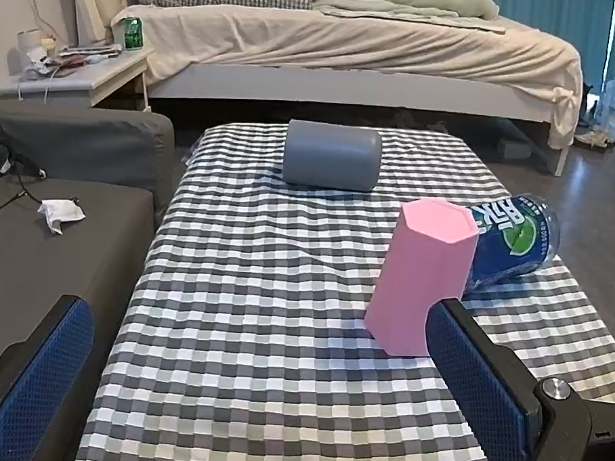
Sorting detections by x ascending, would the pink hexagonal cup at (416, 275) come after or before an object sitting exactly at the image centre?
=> after
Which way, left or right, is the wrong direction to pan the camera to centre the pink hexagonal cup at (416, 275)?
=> left
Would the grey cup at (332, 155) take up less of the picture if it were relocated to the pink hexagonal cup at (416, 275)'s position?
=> no
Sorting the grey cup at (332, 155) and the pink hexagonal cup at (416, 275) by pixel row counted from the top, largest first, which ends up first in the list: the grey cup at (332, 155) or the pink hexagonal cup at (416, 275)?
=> the pink hexagonal cup
